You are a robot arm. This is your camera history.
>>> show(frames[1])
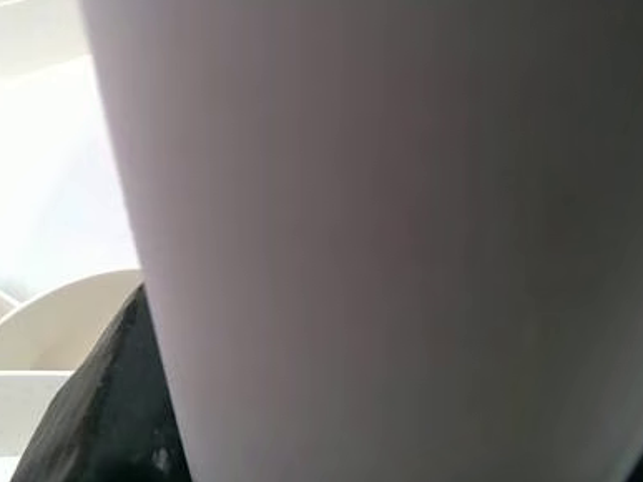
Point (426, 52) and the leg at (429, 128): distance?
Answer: 0.5 cm.
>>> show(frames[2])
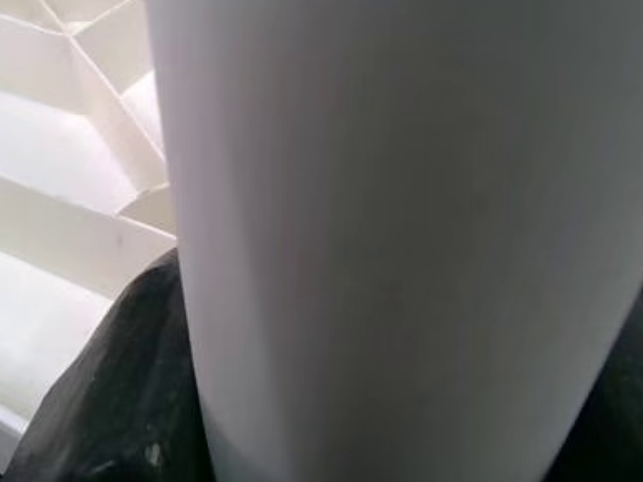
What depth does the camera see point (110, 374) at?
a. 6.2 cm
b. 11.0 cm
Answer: a. 6.2 cm
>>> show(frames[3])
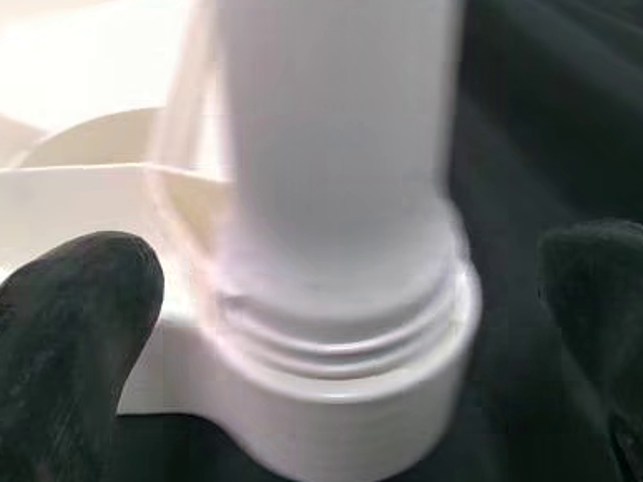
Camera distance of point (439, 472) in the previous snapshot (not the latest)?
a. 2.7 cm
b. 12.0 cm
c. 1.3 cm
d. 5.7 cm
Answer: d. 5.7 cm
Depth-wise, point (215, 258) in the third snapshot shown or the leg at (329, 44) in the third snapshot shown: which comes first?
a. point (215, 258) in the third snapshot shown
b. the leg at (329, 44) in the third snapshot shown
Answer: b. the leg at (329, 44) in the third snapshot shown
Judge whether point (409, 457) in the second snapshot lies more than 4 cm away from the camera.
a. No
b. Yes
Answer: b. Yes
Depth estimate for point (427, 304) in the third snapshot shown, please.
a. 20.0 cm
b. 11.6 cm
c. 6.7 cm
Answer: b. 11.6 cm
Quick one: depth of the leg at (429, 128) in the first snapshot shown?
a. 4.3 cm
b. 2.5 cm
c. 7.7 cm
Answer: a. 4.3 cm
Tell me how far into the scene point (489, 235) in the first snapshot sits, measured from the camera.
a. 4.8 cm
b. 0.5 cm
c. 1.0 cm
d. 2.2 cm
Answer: a. 4.8 cm
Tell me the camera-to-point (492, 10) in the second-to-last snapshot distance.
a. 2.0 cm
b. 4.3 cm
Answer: b. 4.3 cm
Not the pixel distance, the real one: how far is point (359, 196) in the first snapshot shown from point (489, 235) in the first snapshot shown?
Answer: 0.9 cm.
